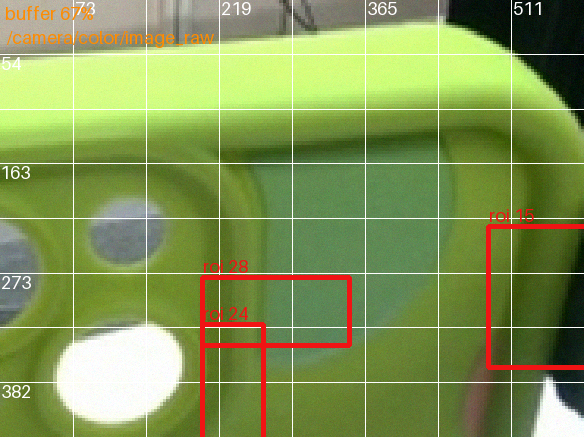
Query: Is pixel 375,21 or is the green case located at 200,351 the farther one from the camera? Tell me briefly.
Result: Farther: pixel 375,21
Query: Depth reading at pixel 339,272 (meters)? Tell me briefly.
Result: I'd estimate 0.082 meters.
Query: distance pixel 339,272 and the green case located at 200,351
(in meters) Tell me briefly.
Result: Around 0.015 meters, point to point.
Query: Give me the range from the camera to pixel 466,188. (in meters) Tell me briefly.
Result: Estimated at 0.082 meters.
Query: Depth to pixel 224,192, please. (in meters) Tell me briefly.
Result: I'd say 0.074 meters.
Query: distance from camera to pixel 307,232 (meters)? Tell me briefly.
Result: Depth: 0.079 meters.
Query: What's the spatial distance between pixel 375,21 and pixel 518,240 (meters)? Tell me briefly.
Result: That's roughly 1.887 meters.
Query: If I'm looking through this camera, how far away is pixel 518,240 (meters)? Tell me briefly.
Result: Depth: 0.087 meters.
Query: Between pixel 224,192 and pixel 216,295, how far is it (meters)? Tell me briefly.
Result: It comes to 0.010 meters.
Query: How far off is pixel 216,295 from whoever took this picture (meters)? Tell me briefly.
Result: Roughly 0.078 meters from the viewpoint.
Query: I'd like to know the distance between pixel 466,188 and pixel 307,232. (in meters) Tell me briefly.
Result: I get 0.015 meters.
